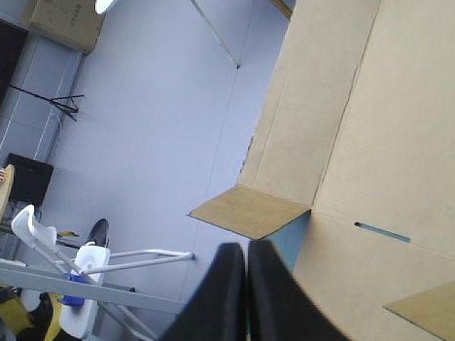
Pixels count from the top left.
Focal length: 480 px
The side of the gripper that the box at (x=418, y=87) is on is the right.
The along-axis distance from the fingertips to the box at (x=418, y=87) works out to 31 cm.
